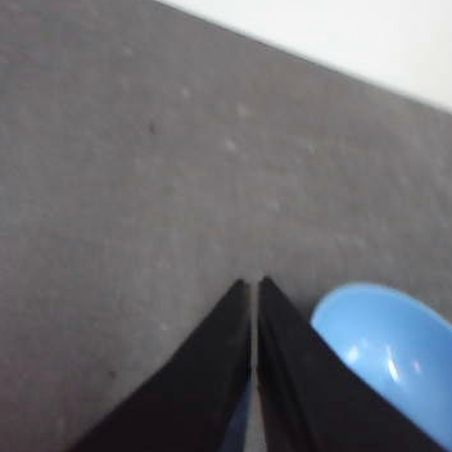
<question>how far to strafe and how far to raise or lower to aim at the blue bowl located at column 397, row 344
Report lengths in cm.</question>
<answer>9.7 to the right, then 19.2 down</answer>
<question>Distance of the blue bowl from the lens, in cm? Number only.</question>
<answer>40.3</answer>
